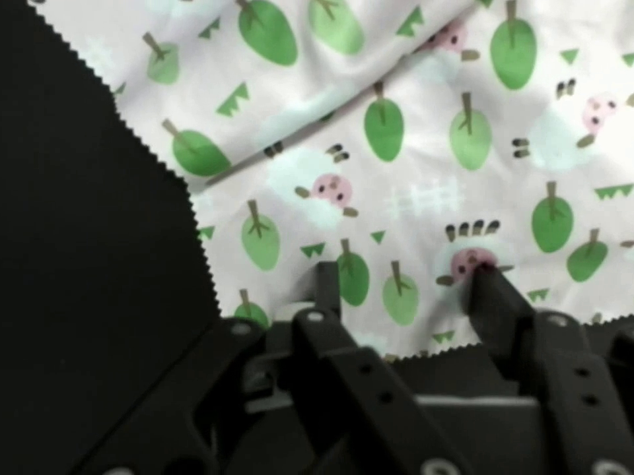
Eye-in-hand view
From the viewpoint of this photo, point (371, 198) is 16.2 centimetres away.
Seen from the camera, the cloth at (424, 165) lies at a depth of 15.8 centimetres.
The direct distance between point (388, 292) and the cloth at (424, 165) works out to 4.7 centimetres.
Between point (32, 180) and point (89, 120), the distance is 2.9 centimetres.
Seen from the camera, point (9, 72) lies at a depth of 15.2 centimetres.
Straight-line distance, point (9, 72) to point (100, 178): 4.1 centimetres.
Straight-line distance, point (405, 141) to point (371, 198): 2.2 centimetres.
